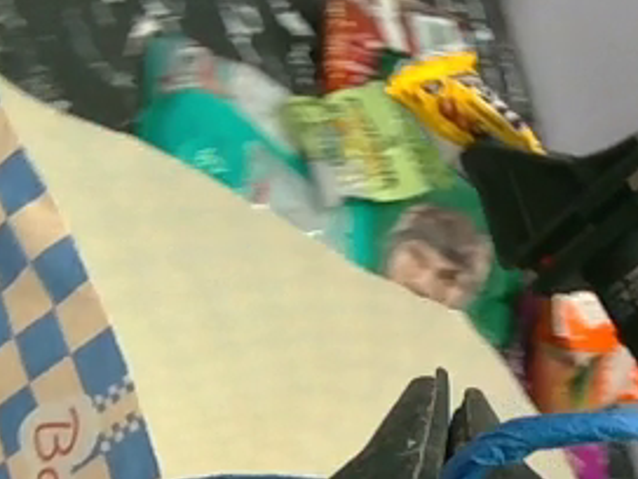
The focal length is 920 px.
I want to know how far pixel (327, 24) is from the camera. 0.748 meters
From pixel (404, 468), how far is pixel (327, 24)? 0.675 meters
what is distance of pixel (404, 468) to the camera 0.102 meters
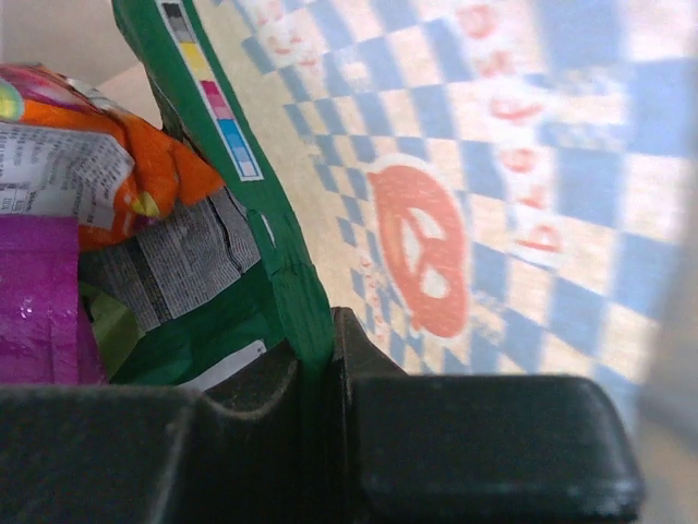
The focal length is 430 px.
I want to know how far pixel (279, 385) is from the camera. 0.079 meters
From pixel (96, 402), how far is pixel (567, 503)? 0.035 meters
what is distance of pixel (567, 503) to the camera 0.029 meters
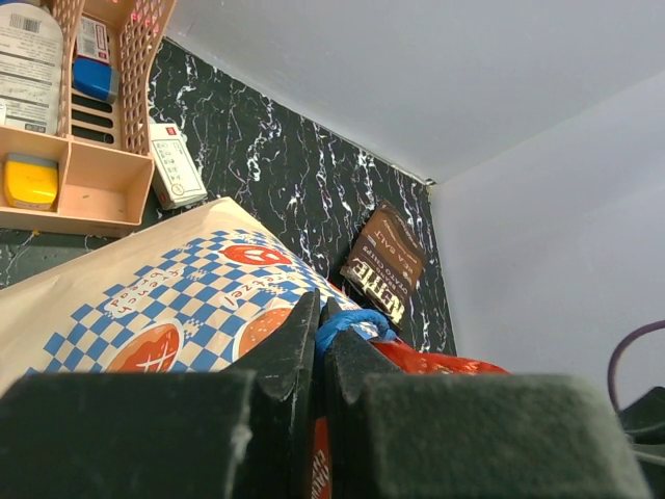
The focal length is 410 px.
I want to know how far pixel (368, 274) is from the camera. 0.732 meters
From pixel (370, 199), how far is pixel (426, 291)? 0.241 meters
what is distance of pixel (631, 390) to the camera 0.698 meters
